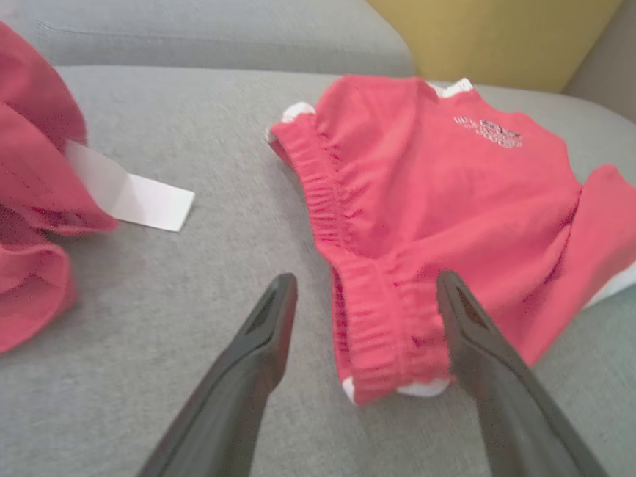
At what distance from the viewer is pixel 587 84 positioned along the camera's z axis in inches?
25.91

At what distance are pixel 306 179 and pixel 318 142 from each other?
0.087 ft

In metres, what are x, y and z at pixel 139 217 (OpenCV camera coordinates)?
(-0.087, -0.010, 0.188)

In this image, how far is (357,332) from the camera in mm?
125

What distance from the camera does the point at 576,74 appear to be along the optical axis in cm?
67.2

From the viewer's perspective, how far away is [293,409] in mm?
143

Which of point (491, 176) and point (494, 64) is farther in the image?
point (494, 64)

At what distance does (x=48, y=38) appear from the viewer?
42.7 cm

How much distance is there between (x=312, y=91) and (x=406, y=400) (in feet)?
0.892

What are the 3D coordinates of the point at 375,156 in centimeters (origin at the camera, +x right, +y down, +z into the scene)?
(3.4, -4.7, 20.5)

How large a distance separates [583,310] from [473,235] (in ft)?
0.338

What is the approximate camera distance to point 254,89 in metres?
0.312

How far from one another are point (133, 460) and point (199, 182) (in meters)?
0.140

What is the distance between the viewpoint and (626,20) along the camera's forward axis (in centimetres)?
57.9

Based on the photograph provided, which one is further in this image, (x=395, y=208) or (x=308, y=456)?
(x=395, y=208)

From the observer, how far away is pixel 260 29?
0.499 metres

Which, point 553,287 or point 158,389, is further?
point 553,287

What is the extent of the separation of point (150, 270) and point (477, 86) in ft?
1.501

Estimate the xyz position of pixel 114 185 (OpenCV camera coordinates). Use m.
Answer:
(-0.098, -0.026, 0.186)

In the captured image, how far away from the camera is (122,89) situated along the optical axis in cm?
27.7

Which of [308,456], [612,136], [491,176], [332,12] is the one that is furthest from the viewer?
[332,12]

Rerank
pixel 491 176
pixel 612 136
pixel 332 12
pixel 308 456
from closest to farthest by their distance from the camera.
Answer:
pixel 308 456
pixel 491 176
pixel 612 136
pixel 332 12

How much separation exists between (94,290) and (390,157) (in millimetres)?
159
